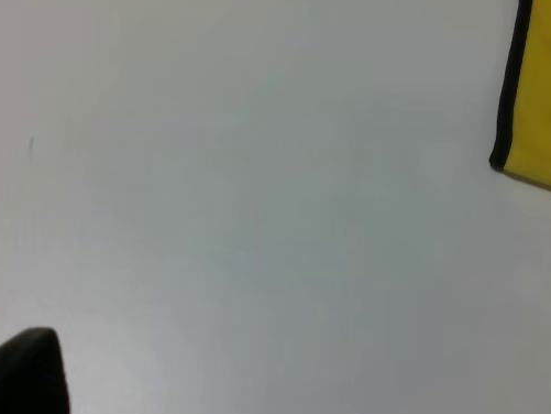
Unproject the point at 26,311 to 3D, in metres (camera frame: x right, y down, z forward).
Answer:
(-0.142, 0.060, 0.394)

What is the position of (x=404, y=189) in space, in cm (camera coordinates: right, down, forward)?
(8.2, -1.1, 41.9)

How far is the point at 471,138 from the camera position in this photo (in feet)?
1.415

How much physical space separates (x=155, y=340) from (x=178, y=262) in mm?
50

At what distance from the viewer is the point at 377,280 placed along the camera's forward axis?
394 mm

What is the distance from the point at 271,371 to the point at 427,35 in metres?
0.258

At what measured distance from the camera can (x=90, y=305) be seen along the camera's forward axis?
39.5cm

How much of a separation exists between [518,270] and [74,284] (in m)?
0.263

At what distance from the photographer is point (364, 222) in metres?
0.412

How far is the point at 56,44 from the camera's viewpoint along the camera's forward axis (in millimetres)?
477

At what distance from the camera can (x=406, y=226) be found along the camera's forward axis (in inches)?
16.08

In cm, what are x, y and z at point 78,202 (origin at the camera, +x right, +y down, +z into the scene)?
(-12.4, -0.3, 42.9)

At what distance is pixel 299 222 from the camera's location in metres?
0.415

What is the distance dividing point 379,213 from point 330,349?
0.304ft

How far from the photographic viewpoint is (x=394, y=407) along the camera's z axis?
35.3 cm

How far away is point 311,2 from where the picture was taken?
0.483m

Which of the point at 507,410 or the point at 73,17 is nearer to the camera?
the point at 507,410

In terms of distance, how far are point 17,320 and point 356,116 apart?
0.795 ft

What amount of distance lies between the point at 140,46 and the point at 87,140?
0.257 feet
